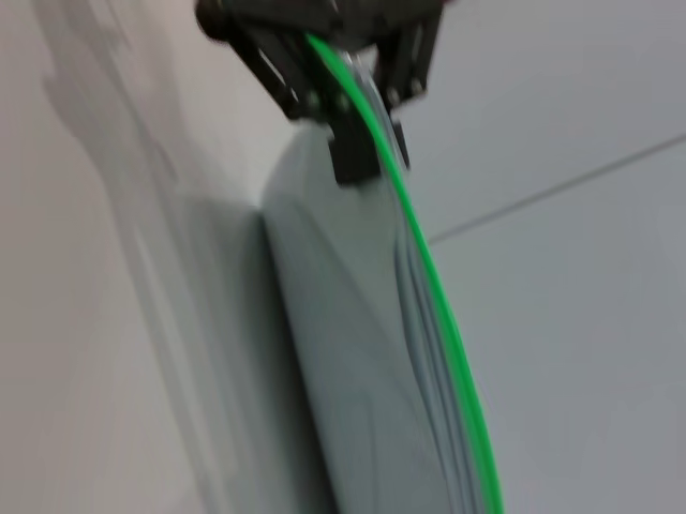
What distance separates the surface at (78,368) from the camera?
=> About 0.146m.
In this picture, how far from the camera is the surface at (518,253)?
=> About 0.498m.
So which is further, the surface at (73,361) or the surface at (168,64)?
=> The surface at (168,64).
quick q: the surface at (304,85) farther from cam than the surface at (196,195)?
=> No.
Tell me the distance from the camera to the surface at (21,84).
=> About 0.159m.
Please estimate how far the surface at (168,64) lies from the surface at (518,253).
=> About 0.319m.
